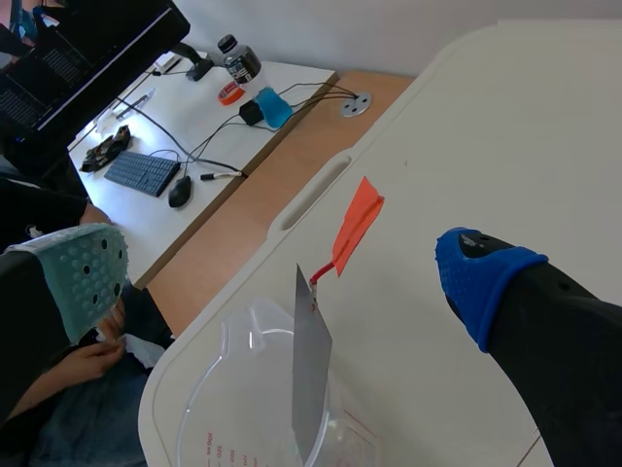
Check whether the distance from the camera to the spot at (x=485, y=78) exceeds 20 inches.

No.

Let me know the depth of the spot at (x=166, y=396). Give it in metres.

0.336 metres.

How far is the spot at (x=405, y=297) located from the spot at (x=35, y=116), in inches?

47.9 inches.

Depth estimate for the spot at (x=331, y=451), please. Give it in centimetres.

17.0 centimetres.

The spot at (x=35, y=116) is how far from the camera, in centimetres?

105.9 centimetres.

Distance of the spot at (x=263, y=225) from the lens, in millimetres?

763 millimetres.

